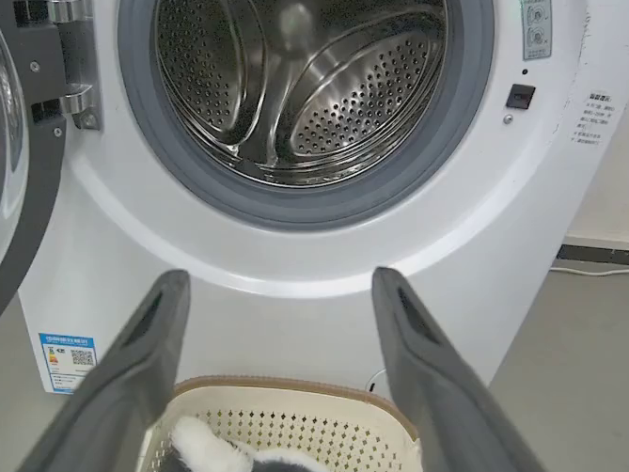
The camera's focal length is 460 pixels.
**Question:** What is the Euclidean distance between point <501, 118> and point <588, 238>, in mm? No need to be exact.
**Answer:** 859

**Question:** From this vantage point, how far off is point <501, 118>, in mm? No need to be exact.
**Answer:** 452

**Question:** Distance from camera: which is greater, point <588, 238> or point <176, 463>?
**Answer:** point <588, 238>

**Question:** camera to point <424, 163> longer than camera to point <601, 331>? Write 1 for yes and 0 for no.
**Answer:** 0

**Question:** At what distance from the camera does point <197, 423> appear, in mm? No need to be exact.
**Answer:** 464

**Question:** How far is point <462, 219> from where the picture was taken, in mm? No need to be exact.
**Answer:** 503

